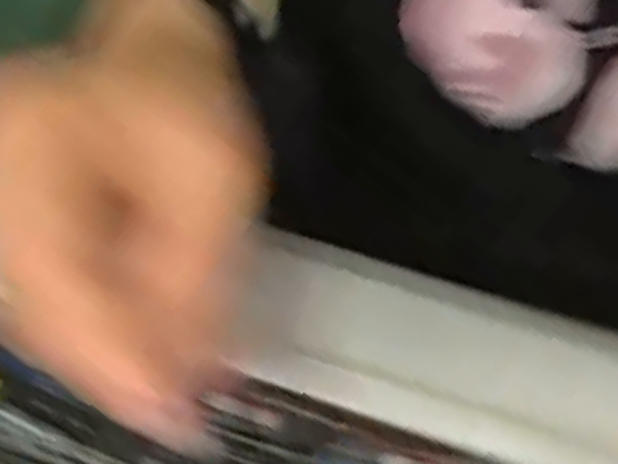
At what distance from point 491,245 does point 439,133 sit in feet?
0.193

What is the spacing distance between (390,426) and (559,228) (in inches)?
8.42

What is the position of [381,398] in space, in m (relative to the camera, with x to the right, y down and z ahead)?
(0.022, 0.050, 0.282)

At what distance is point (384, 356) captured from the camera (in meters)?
0.287

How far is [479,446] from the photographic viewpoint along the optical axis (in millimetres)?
279

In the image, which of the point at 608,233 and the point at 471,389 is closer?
the point at 471,389

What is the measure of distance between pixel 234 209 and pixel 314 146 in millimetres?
132

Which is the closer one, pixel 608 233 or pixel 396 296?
pixel 396 296

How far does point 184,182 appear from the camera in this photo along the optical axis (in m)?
0.234

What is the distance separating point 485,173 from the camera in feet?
1.522

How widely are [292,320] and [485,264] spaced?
20.3 cm

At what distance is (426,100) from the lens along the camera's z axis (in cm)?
45.8

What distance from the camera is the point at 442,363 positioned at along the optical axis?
28.9cm

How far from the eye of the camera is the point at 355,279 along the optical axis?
0.290 m

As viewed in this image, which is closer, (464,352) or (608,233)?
(464,352)

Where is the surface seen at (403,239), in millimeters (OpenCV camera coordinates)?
(44, 5, 458)

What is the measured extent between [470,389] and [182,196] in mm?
112

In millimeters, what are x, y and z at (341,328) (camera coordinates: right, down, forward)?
(10, 30, 286)

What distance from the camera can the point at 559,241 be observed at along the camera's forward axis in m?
0.462

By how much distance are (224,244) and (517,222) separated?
261mm

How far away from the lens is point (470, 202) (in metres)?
0.463
